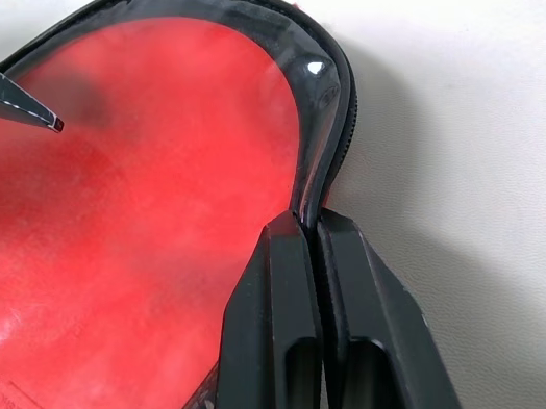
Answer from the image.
Pixel <345, 283> closer than pixel <42, 263>? (yes/no)
yes

Is pixel <306, 311> or is pixel <100, 404> the farther one from the camera? Answer in a sentence.
Between pixel <306, 311> and pixel <100, 404>, the greater distance from the camera belongs to pixel <100, 404>.

What distance is pixel <140, 186> from the camera at in inches? Answer in a sentence.
Pixel <140, 186> is at a depth of 4.9 in.

Compute the depth of pixel <106, 269> in camera coordinates. [inches] Answer in a sentence.
The depth of pixel <106, 269> is 4.6 in.

I need the actual distance from pixel <106, 269> to pixel <32, 383>, not the on-screen one. [inches] Answer in a sentence.
In the real scene, pixel <106, 269> and pixel <32, 383> are separated by 1.3 in, point to point.

